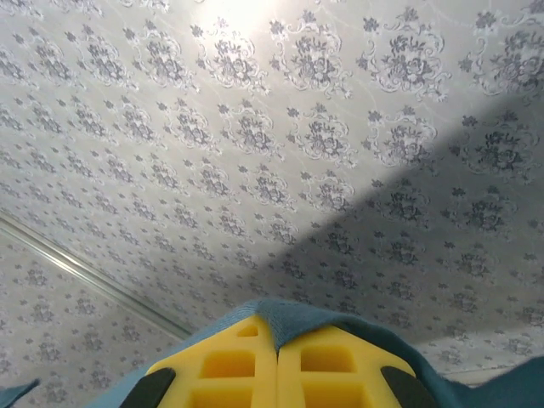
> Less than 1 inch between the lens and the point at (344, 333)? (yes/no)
No.
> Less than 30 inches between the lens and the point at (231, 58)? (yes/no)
Yes.
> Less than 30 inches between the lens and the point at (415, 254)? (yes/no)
Yes.
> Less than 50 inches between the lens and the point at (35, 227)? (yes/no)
Yes.
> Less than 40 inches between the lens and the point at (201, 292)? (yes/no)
Yes.
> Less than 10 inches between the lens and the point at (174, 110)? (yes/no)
No.
